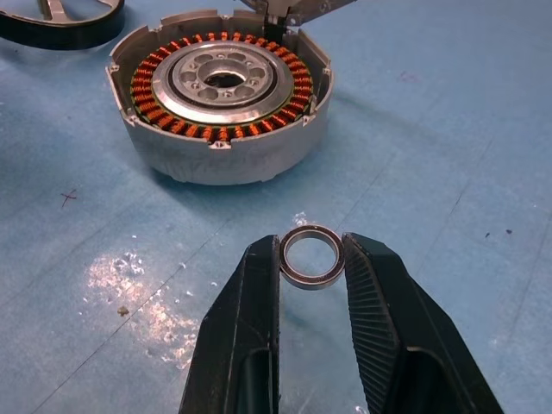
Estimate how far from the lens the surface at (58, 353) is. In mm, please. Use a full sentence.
Along the camera's viewing axis, the surface at (58, 353) is 112 mm out.
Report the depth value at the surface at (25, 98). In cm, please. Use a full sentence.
The range from the camera to the surface at (25, 98) is 17.8 cm.
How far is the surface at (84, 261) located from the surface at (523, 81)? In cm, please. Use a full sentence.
The actual distance between the surface at (84, 261) and the surface at (523, 81) is close to 27.4 cm.
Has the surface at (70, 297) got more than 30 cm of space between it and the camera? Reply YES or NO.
NO.
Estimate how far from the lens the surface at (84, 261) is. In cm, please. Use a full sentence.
The surface at (84, 261) appears at a camera distance of 13.0 cm.
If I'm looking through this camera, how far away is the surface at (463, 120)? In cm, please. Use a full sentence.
The depth of the surface at (463, 120) is 19.3 cm.
